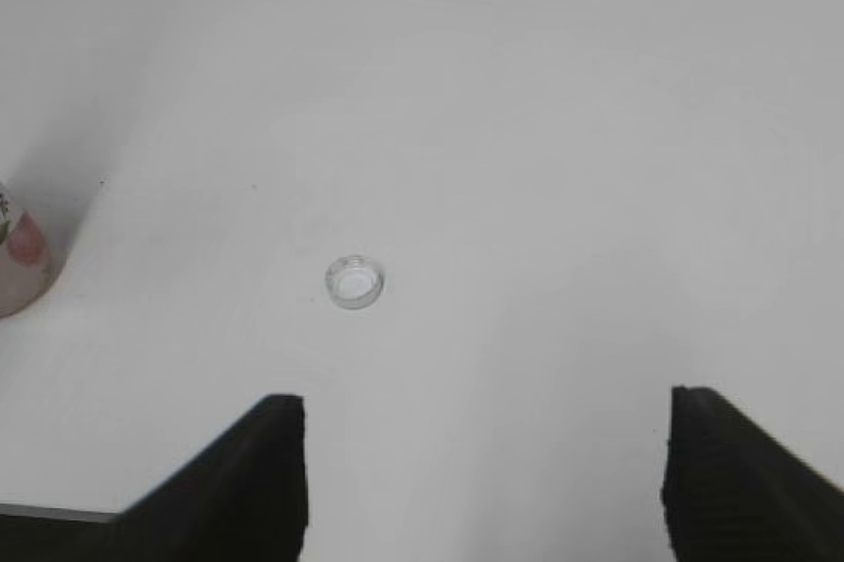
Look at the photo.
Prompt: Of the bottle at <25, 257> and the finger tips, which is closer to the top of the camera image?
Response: The bottle at <25, 257> is nearer the top of the camera image than the finger tips.

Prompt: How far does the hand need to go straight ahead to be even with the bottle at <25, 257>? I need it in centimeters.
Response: 27.6 cm more.

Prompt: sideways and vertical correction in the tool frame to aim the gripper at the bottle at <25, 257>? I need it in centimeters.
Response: It's 23.7 cm to the left and 7.6 cm down.

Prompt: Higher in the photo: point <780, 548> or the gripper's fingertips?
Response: In the photo, the gripper's fingertips appear higher than point <780, 548>.

